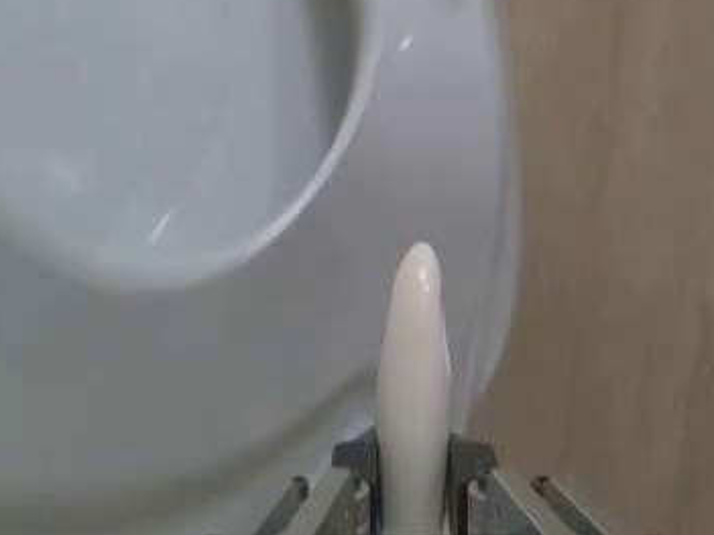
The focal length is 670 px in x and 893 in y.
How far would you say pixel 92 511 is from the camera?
0.835 feet

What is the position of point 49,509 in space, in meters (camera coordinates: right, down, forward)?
(-0.110, 0.065, 0.243)

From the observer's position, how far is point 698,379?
22.82 inches

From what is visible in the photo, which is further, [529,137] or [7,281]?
[529,137]

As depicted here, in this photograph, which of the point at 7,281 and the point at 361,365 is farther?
the point at 361,365

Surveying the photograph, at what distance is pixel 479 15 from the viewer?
0.331 m

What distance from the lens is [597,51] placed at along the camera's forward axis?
676mm

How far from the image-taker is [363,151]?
0.285 metres

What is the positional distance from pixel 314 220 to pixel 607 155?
0.479 metres

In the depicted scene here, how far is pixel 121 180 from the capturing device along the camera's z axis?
0.290 meters

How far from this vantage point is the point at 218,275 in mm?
251

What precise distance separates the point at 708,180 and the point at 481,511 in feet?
1.690

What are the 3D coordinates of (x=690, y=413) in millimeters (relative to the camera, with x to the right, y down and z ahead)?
(298, 98, 583)

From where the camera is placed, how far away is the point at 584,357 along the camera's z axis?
672 millimetres

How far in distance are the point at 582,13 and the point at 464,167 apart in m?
0.455

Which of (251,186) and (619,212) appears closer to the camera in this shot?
(251,186)

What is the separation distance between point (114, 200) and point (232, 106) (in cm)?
7.0

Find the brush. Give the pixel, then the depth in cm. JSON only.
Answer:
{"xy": [411, 367], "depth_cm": 17.8}
